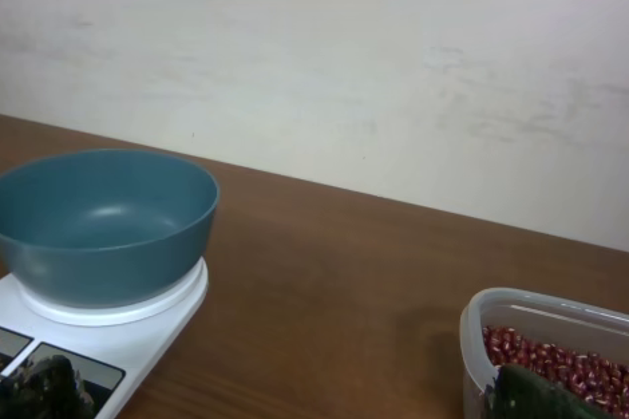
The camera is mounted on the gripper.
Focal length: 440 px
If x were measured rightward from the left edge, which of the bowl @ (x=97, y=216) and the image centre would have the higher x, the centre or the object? the centre
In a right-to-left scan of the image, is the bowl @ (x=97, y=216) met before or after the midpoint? after
